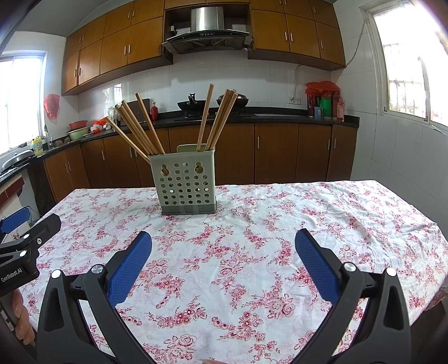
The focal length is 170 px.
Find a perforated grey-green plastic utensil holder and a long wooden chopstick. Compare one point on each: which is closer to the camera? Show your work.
Perforated grey-green plastic utensil holder: at (184, 175), depth ~ 34.0 cm
Long wooden chopstick: at (229, 106), depth ~ 26.3 cm
Compare the depths: 26.3 < 34.0
Answer: long wooden chopstick
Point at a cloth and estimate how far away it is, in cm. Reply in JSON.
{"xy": [224, 288], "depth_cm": 20.6}
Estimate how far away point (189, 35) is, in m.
1.164
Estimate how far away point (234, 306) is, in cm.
17.8
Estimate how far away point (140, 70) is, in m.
1.618
